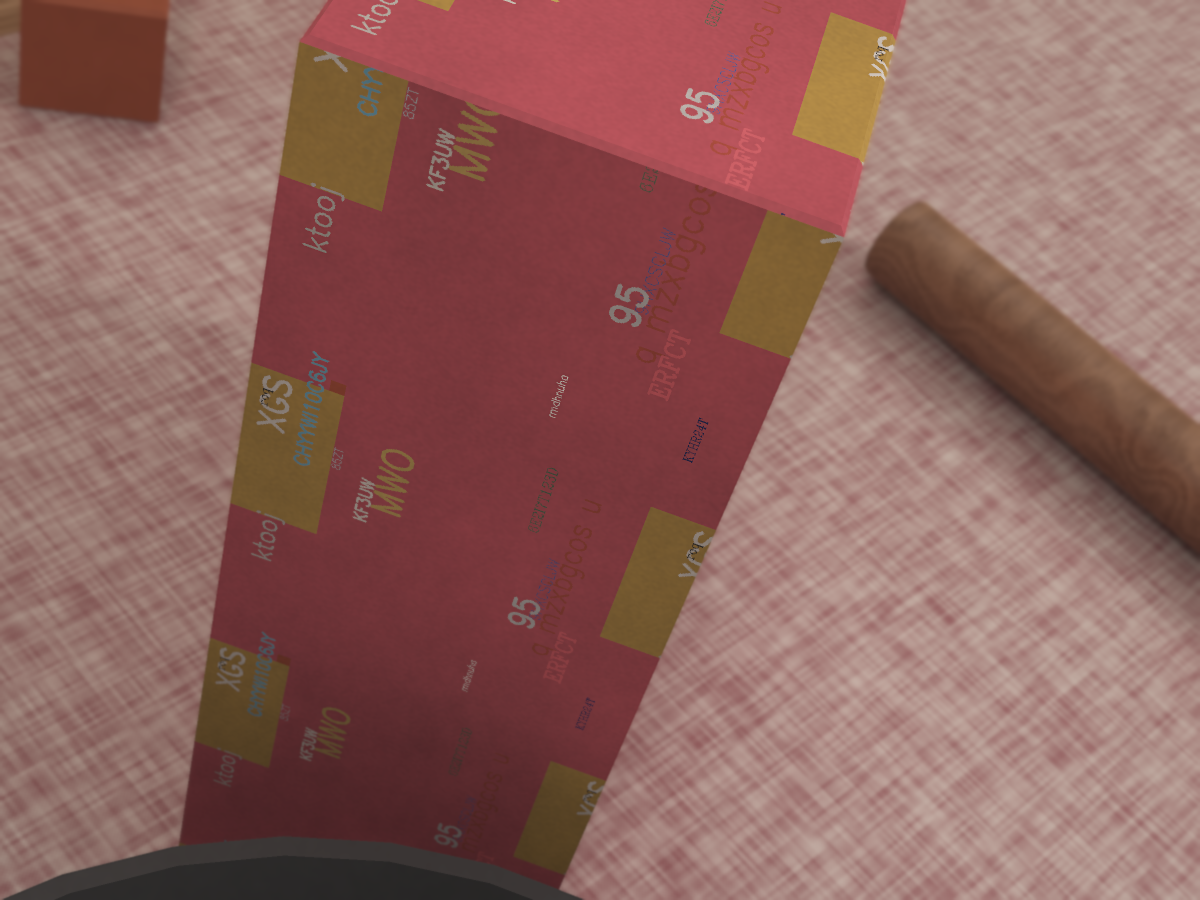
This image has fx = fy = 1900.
Q: Which object has the greater depth, pixel [823, 65] or pixel [308, 654]?
A: pixel [308, 654]
Q: how far away is pixel [380, 719] from the camera in this shot
In inches, please. Leave out the unit.
A: 11.5
Q: How much distance separates the camera from pixel [705, 70], in inches? Leave out the unit.
A: 8.8
Q: How far is pixel [783, 134] from me, looking through this camera, in inches? Leave out the unit.
A: 8.7
Q: Estimate depth: pixel [484, 579]. In inches, please. Leave out the unit.
A: 10.4
Q: how far away is pixel [380, 719] from pixel [484, 579]
In inches, please. Leave out the unit.
A: 1.6
Q: Estimate the distance between the camera and pixel [397, 831]. In inches, please. Leave out the unit.
A: 12.3
